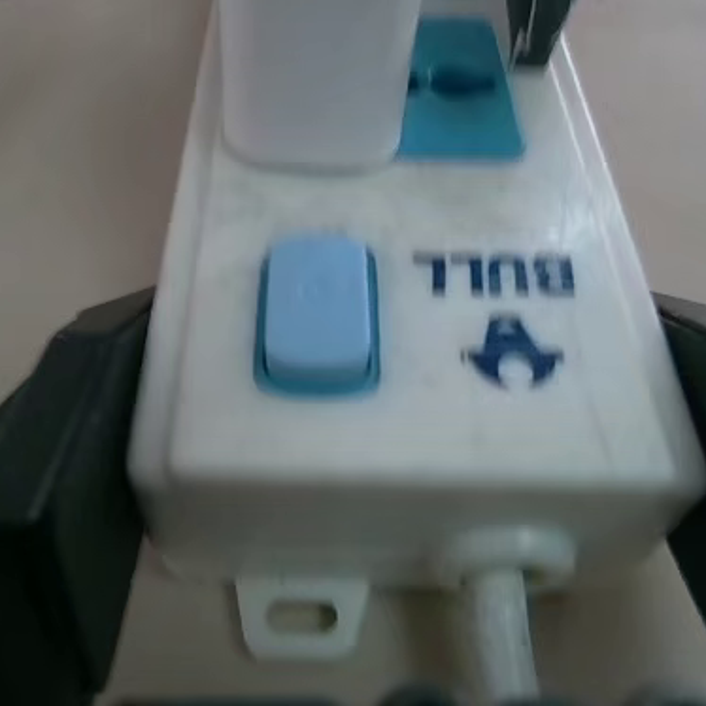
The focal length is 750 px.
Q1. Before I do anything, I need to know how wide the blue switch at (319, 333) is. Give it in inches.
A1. 0.5 inches

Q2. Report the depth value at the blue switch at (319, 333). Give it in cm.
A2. Looks like 7.9 centimeters.

